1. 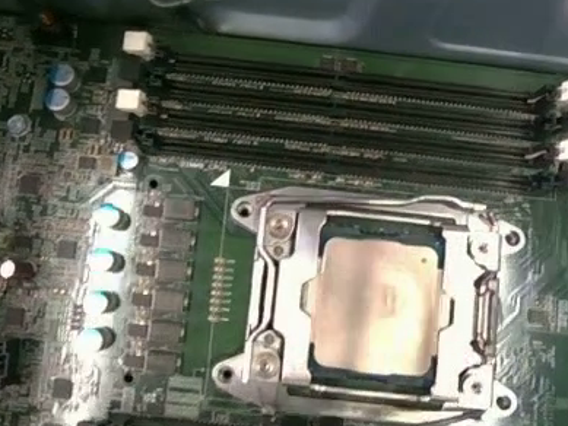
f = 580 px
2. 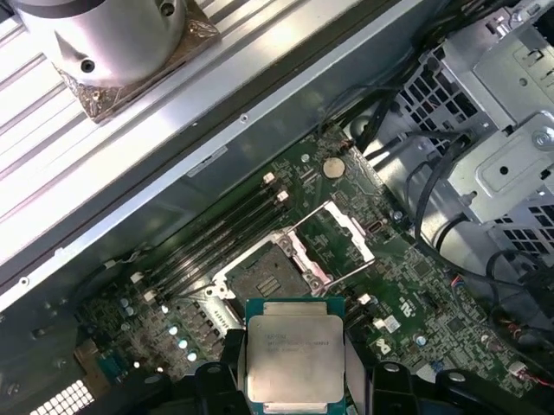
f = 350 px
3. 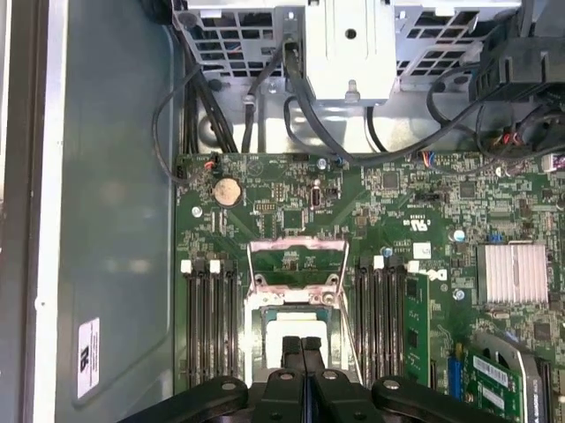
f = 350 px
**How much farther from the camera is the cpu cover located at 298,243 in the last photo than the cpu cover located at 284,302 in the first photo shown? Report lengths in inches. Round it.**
3 in

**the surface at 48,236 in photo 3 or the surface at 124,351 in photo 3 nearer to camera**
the surface at 48,236 in photo 3

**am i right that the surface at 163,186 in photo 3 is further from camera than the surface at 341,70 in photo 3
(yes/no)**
yes

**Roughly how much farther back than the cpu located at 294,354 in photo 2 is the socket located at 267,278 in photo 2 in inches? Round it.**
6 in

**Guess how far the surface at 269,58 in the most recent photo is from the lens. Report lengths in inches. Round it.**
10 in

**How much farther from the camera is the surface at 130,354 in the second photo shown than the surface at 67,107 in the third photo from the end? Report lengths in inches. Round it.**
5 in

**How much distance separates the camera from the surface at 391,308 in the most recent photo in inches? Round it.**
10 in

